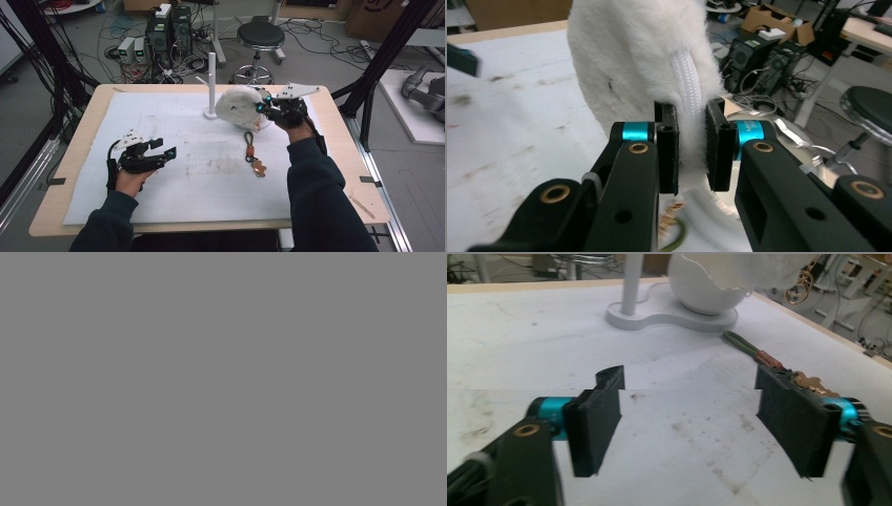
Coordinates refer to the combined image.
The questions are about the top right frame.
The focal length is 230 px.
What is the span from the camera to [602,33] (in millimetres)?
122

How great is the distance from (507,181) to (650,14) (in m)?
0.27

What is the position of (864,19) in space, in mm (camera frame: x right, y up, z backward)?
(1041, 567, -1211)

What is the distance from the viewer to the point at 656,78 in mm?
105

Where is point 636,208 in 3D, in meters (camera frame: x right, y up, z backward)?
(-0.007, -0.019, -0.052)

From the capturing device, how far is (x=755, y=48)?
1478 millimetres

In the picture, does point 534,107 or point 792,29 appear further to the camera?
point 792,29

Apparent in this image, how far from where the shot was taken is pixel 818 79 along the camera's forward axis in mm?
1961

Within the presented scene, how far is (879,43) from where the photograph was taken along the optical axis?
1009 millimetres

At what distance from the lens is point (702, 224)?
0.853 ft

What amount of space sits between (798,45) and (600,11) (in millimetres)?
1934

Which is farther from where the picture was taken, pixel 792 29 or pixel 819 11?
pixel 819 11

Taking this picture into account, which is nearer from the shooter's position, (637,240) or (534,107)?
(637,240)

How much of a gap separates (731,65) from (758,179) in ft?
5.50

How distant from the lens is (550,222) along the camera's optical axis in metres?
0.05

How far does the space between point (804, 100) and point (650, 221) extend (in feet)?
6.36

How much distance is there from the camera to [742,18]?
282.1 cm
